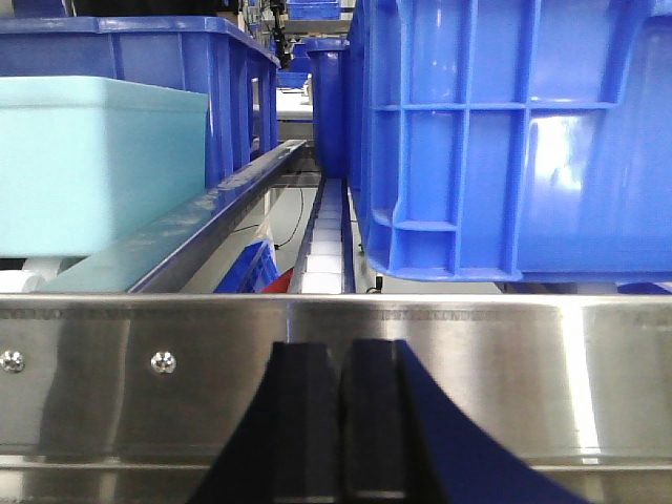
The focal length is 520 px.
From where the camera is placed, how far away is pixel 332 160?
2.359ft

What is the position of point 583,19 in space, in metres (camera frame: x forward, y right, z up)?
(0.247, 0.117, 0.102)

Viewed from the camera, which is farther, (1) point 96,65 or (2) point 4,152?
(1) point 96,65

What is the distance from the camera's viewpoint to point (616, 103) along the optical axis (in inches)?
9.95

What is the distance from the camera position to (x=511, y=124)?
0.860 feet

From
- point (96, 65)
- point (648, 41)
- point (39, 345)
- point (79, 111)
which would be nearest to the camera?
point (39, 345)

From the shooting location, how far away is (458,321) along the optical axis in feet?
0.651

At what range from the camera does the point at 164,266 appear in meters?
0.295

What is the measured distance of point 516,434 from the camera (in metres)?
0.217

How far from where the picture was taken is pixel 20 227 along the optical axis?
0.332m

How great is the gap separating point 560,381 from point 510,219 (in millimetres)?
99

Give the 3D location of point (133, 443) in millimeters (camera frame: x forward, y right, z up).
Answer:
(201, -78, -80)

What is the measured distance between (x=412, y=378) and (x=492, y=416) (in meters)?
0.138

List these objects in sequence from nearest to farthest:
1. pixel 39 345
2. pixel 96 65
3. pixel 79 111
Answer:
pixel 39 345 < pixel 79 111 < pixel 96 65

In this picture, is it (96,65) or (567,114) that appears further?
(96,65)

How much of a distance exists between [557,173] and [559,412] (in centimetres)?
12.6

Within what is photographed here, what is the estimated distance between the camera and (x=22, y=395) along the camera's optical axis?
19.7 centimetres

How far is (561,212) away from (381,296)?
12.8cm

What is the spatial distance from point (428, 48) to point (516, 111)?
5.4 centimetres

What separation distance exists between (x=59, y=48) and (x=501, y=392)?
0.525 metres

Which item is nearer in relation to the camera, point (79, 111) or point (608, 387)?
point (608, 387)

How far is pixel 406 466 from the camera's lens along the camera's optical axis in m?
0.073

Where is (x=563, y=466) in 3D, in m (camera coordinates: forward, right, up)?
(0.211, 0.092, -0.094)
